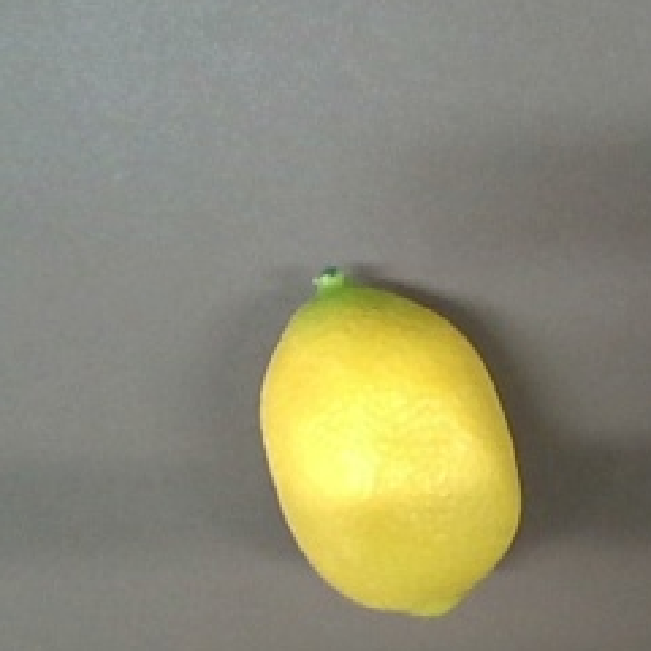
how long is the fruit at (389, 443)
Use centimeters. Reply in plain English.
Measured along its longest side, the fruit at (389, 443) is about 9.4 centimeters.
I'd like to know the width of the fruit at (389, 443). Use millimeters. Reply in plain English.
To fit around the fruit at (389, 443), the fingers should spread 60 millimeters.
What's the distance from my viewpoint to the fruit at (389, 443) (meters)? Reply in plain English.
The estimated depth of the fruit at (389, 443) from the camera is 0.250 meters.
